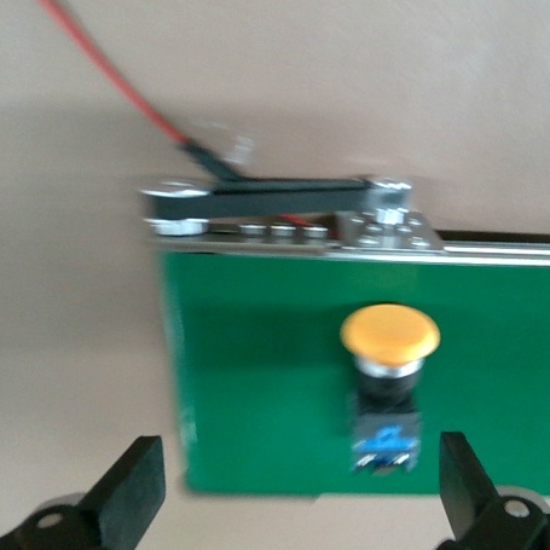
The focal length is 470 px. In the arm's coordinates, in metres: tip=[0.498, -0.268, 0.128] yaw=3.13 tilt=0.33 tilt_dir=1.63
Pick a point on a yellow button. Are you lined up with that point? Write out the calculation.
Yellow button: pixel (391, 335)
Spot straight below the gripper: (308, 336)
Gap right in the picture: about 0.038 m
Gap up in the picture: about 0.008 m
Picture right, in the arm's axes = (cos(yaw), sin(yaw)) = (cos(3.13), sin(3.13)) = (-1.000, 0.012)
Picture up, in the arm's axes = (-sin(yaw), cos(yaw)) = (-0.012, -1.000)
Move = gap right * picture right + gap up * picture up = 0.038 * (-1.000, 0.012) + 0.008 * (-0.012, -1.000) = (-0.038, -0.008) m
Target = tip + move = (0.498, -0.268) + (-0.038, -0.008) = (0.460, -0.276) m
Length of the move = sqrt((-0.038)^2 + (-0.008)^2) = 0.039 m
Lined up (within 0.02 m)? 0.039 >= 0.02, so no
